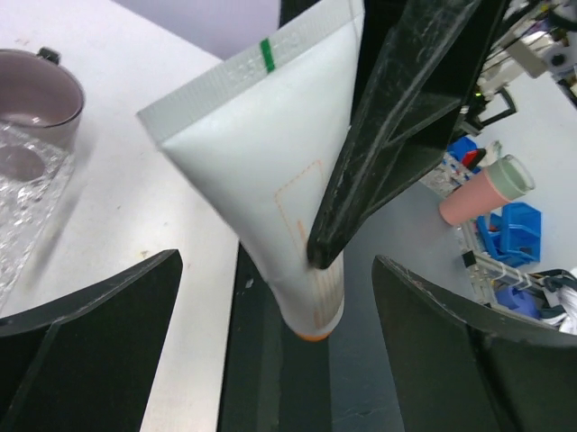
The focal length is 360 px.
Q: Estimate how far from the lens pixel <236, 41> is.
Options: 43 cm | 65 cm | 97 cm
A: 65 cm
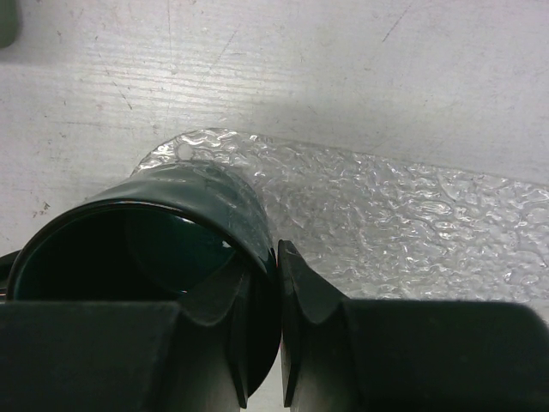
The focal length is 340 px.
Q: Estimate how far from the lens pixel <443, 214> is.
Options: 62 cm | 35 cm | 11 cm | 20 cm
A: 20 cm
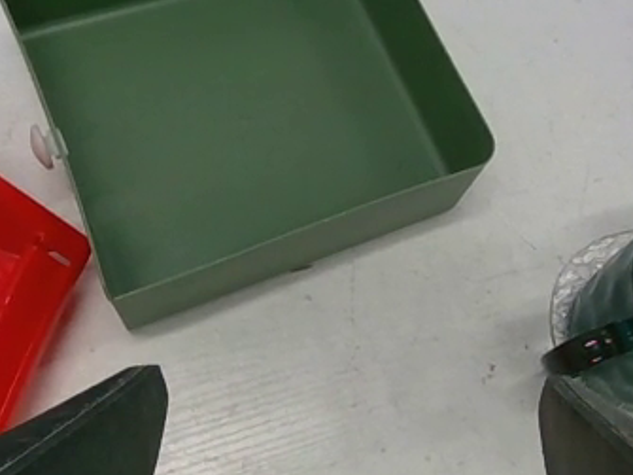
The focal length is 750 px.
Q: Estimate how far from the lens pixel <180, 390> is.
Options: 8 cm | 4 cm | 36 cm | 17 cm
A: 36 cm
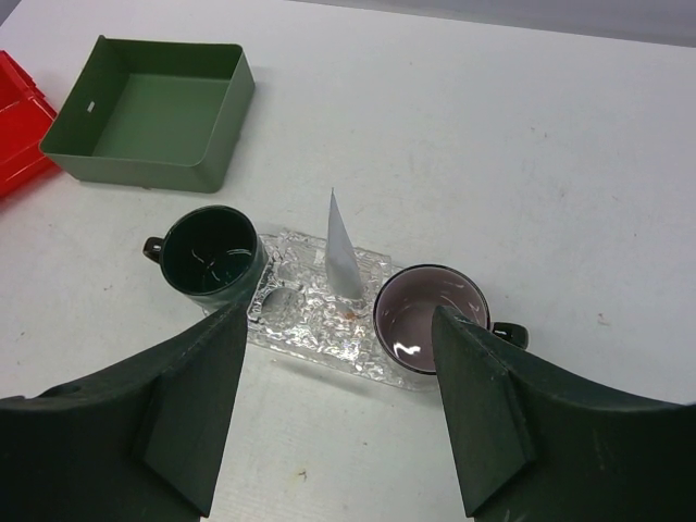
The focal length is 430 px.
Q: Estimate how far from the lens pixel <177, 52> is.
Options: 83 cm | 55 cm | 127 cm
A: 55 cm
